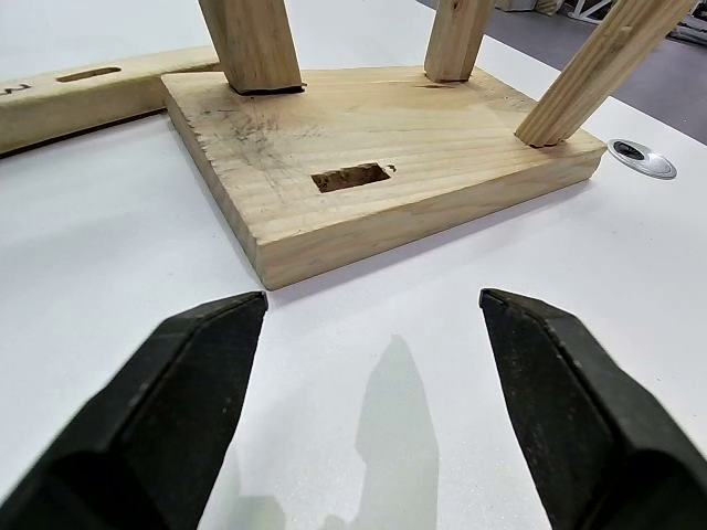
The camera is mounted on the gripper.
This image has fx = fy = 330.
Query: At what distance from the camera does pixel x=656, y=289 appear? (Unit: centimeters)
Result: 17.6 cm
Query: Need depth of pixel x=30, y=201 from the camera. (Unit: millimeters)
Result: 151 mm
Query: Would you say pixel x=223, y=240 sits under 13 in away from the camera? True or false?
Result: true
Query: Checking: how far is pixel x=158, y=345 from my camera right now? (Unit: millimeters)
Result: 62 mm
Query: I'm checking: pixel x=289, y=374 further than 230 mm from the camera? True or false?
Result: false
